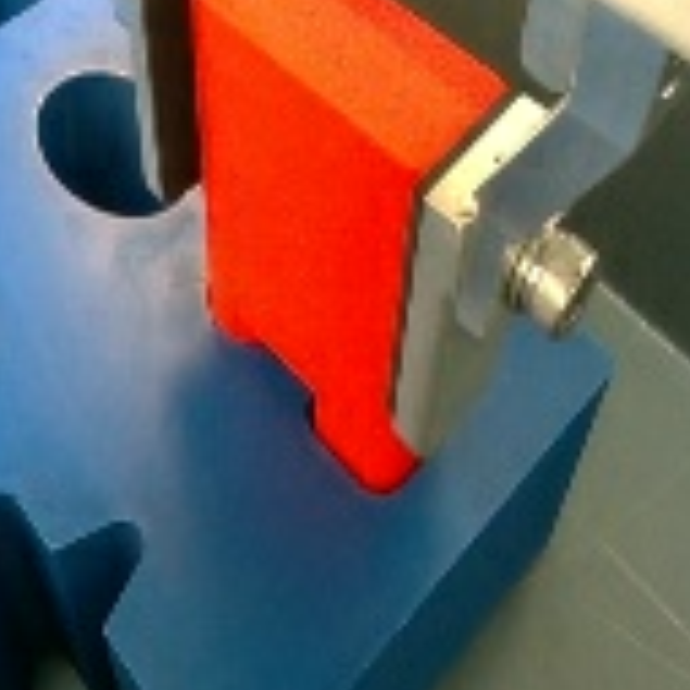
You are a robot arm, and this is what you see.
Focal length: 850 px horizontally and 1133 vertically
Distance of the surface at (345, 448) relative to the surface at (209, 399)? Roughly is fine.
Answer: 3cm or so.
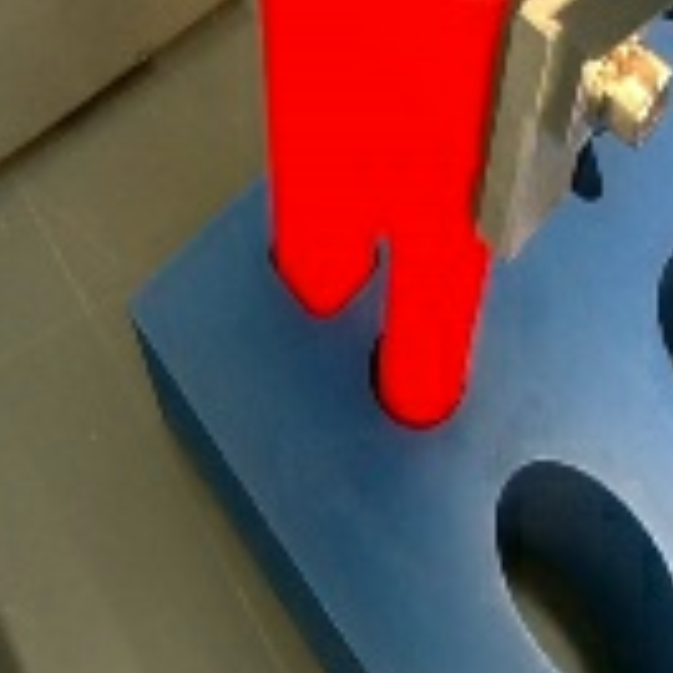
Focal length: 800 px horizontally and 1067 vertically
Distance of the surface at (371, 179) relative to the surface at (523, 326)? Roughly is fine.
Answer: 6cm or so.
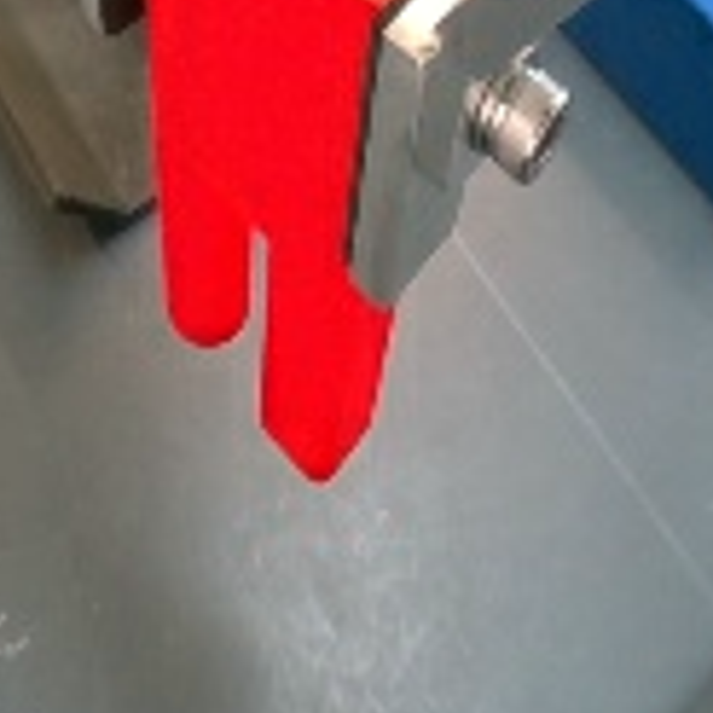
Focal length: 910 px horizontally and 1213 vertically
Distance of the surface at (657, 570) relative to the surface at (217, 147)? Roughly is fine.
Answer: 22cm or so.
